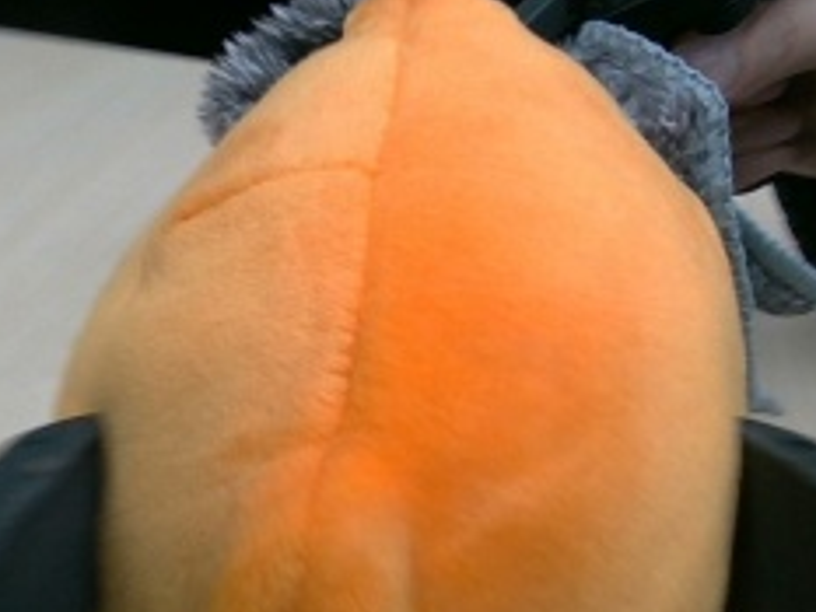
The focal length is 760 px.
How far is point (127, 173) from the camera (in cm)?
36.3
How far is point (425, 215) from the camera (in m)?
0.077
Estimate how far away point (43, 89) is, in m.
0.438
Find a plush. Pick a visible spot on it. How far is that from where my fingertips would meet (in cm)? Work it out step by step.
Where the fingertips would meet: pixel (401, 456), depth ≈ 11.4 cm
Plush: pixel (418, 421), depth ≈ 7.2 cm
Ahead = object depth - fingertip depth = 7.2 - 11.4 = -4.2 cm
Right of the fingertips ≈ -0.2 cm
Down from the fingertips ≈ -0.6 cm
Distance = sqrt(ahead^2 + right^2 + down^2) = sqrt((-4.2)^2 + (-0.2)^2 + (-0.6)^2) = 4.2 cm
